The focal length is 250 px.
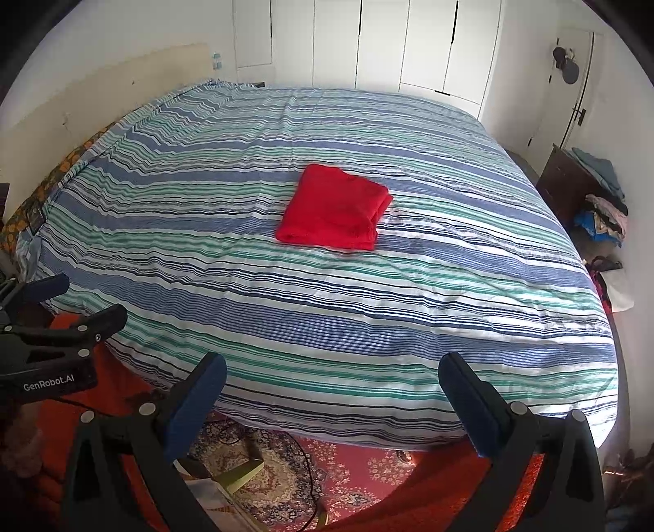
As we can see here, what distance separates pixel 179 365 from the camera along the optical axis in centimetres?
28.5

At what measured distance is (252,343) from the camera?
311 millimetres

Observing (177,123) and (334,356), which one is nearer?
(334,356)

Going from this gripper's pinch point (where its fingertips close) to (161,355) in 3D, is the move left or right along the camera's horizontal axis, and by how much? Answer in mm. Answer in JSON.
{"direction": "left", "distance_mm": 238}

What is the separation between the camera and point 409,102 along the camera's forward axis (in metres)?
1.123

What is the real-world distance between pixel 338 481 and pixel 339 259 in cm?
60.9

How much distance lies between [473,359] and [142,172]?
1004 mm

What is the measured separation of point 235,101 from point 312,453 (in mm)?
1675

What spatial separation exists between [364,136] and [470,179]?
0.373 m

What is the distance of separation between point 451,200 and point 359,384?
465 millimetres

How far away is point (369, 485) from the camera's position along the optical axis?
529 mm

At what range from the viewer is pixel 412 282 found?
0.394 m

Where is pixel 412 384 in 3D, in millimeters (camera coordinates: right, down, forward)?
(105, 128, 276)

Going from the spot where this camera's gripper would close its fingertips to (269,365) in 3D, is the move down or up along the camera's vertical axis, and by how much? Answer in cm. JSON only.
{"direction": "down", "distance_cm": 6.9}

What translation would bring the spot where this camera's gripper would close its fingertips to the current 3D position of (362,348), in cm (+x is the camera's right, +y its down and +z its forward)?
(4.6, 5.2, 18.6)

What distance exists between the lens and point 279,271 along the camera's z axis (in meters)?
0.403

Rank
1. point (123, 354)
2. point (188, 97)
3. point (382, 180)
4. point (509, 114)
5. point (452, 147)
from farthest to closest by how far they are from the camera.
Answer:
point (509, 114), point (188, 97), point (452, 147), point (382, 180), point (123, 354)

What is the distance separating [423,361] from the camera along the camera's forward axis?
0.297m

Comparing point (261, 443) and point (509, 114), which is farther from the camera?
point (509, 114)

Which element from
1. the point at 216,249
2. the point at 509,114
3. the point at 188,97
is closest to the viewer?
the point at 216,249

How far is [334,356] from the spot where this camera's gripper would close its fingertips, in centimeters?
18.7

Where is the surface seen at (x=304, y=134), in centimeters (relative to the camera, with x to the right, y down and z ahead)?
(-7.6, -49.5, 74.8)

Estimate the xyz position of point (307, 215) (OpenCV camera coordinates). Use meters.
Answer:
(-0.038, -0.126, 0.475)

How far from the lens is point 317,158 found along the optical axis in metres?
0.629

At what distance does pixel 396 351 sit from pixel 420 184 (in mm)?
425

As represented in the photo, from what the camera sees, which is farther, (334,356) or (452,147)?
(452,147)

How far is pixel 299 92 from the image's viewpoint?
3.907 feet
